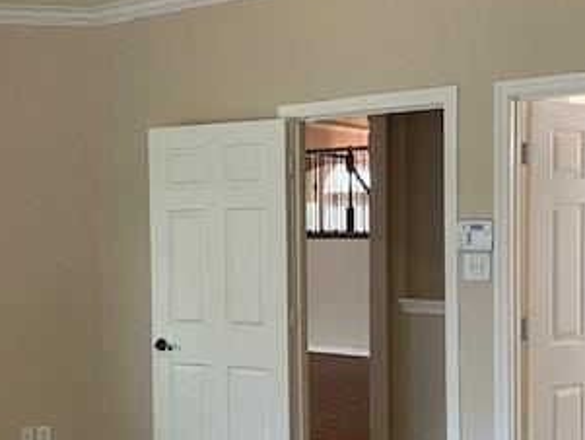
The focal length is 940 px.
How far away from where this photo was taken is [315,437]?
22.7ft

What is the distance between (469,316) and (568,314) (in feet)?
1.53

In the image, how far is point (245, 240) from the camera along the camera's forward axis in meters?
4.61

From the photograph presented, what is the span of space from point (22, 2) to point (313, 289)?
21.7 feet

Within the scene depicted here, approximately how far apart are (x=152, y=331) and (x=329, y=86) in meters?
1.67

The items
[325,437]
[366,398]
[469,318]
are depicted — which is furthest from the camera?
[366,398]

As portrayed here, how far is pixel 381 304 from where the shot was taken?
18.3 feet

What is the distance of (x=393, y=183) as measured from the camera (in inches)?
222

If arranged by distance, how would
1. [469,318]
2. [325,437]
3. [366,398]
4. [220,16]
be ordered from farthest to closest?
[366,398], [325,437], [220,16], [469,318]

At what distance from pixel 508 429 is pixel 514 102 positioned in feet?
4.45

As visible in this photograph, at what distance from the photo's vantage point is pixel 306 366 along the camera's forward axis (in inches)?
183

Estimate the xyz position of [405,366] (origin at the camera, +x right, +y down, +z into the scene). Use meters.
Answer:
(0.67, 0.88, 5.59)

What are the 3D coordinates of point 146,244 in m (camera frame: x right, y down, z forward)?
(-0.80, 0.14, 5.18)

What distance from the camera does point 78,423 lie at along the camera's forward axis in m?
5.36

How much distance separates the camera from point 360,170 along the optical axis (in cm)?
1158

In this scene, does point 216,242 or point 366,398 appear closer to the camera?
point 216,242

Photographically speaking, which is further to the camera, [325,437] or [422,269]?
[325,437]

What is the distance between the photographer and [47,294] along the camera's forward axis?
5350mm

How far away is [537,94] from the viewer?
150 inches

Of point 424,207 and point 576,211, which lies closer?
point 576,211

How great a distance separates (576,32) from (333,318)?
7696mm

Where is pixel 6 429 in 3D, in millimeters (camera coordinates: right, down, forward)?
(-1618, 1185, 5312)

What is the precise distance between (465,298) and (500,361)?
11.9 inches
